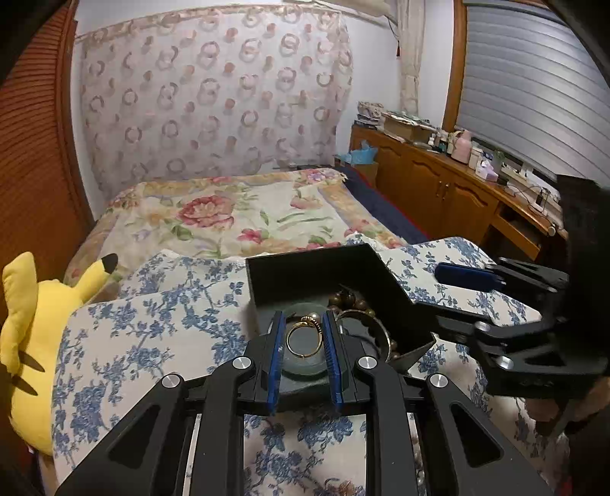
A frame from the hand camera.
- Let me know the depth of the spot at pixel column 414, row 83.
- 1.443 m
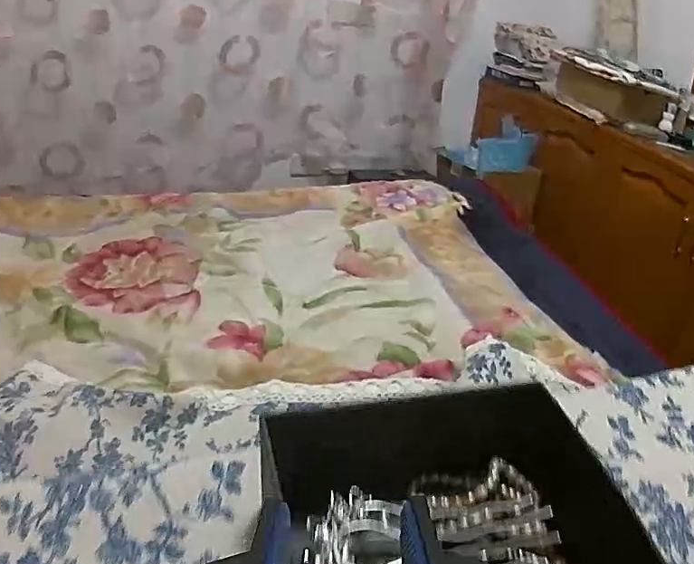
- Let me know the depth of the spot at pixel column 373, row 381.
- 0.712 m
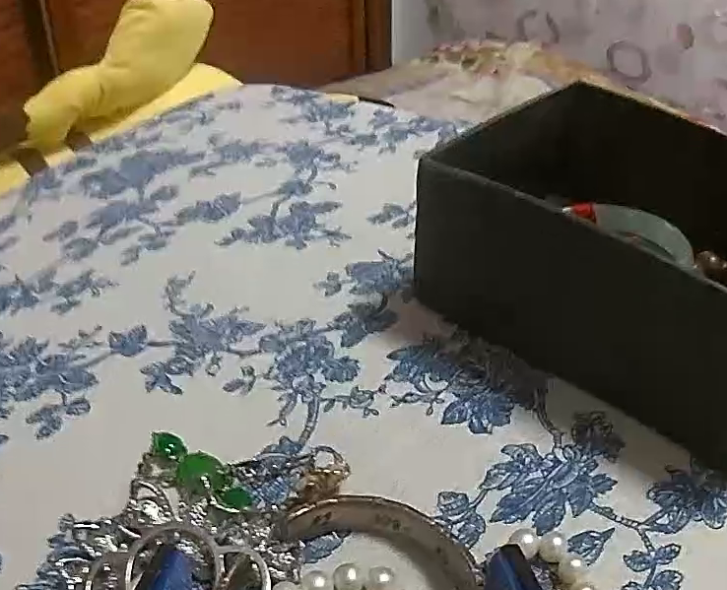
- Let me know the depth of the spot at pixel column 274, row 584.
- 0.130 m
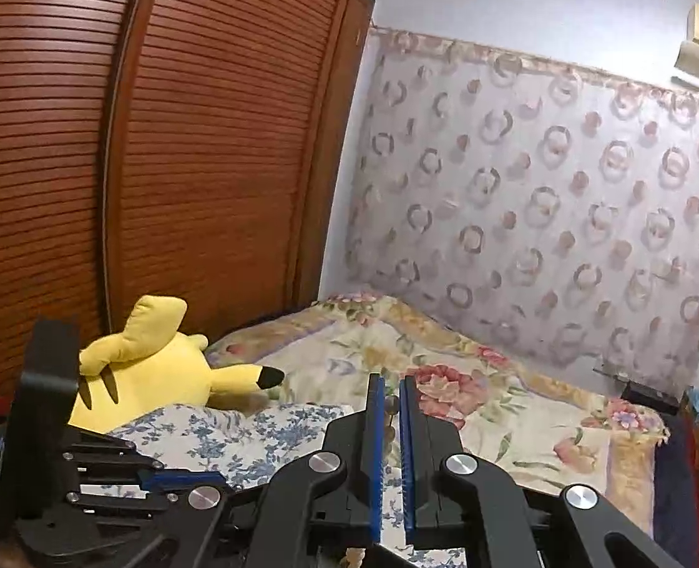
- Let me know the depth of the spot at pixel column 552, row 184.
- 1.690 m
